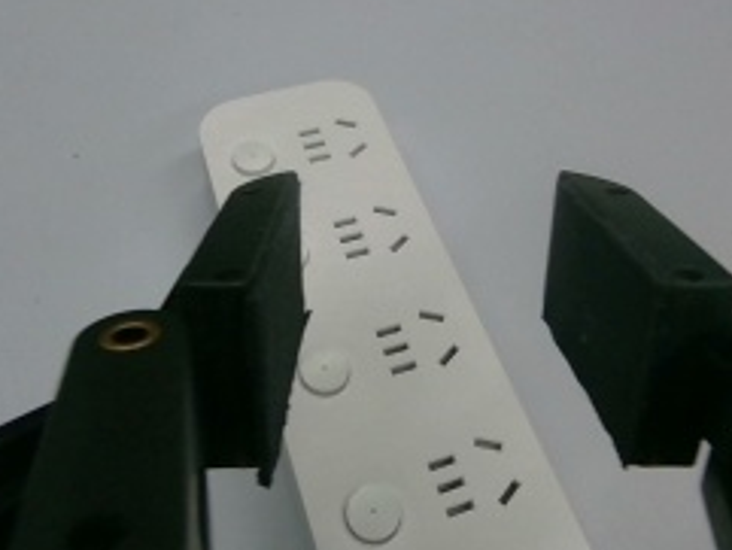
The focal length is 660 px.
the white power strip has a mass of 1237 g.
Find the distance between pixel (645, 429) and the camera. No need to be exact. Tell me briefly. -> Maybe 83 mm.
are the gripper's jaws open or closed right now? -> the jaws are open, with a gap between them.
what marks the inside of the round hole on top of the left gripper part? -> a brass-coloured ring
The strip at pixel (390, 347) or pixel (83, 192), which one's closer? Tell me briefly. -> The strip at pixel (390, 347).
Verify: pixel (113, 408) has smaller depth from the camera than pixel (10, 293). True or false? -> True
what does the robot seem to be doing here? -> reaching for a power strip
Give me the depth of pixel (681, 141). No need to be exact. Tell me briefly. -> 288 mm or so.
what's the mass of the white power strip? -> 1237 g
